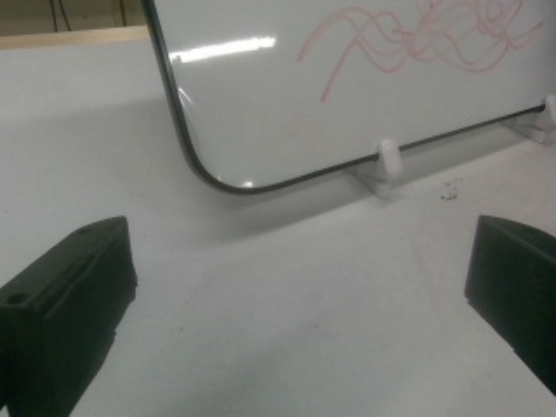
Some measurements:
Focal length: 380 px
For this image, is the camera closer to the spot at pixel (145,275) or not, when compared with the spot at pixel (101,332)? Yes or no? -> No.
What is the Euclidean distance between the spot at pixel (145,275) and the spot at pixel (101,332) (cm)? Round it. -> Around 11cm, point to point.
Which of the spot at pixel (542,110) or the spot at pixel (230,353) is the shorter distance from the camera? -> The spot at pixel (230,353) is in front.
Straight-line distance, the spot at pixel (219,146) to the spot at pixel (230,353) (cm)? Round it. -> Looks like 9cm.
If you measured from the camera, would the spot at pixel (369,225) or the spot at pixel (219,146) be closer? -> Closer: the spot at pixel (219,146)
